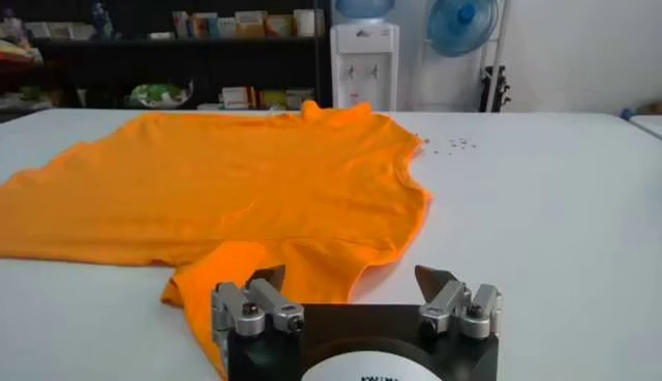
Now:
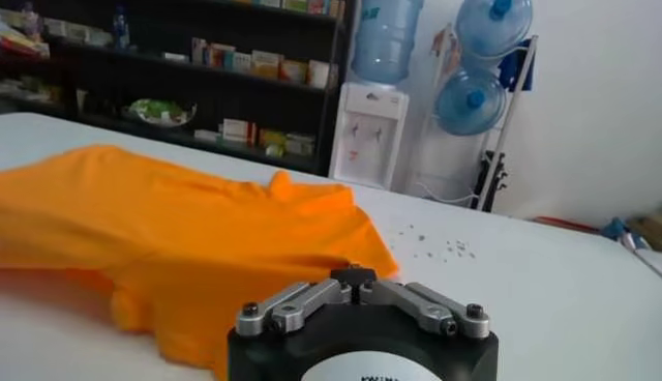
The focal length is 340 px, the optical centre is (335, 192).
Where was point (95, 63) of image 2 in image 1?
[86, 59]
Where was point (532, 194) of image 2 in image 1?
[537, 102]
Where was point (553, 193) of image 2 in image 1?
[559, 96]
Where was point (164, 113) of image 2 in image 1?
[164, 94]
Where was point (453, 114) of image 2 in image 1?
[446, 34]
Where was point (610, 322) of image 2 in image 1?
[598, 172]
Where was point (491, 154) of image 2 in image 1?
[491, 69]
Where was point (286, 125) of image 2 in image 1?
[283, 83]
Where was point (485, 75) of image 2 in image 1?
out of view
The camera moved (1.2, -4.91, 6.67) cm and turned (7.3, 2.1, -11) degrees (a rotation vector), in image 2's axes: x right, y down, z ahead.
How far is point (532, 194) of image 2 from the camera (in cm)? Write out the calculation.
In image 1: (537, 102)
Lens distortion: small
Corrected for the turn = (537, 102) rotated by (-7.3, -2.1, 11) degrees = (526, 185)
Disparity in y = 185 − 194 = -9 px, too small to triangulate
Depth ≈ 185.7 cm
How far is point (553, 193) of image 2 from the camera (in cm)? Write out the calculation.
In image 1: (559, 96)
Lens distortion: small
Corrected for the turn = (559, 96) rotated by (-7.3, -2.1, 11) degrees = (547, 184)
Disparity in y = 184 − 193 = -9 px, too small to triangulate
Depth ≈ 183.2 cm
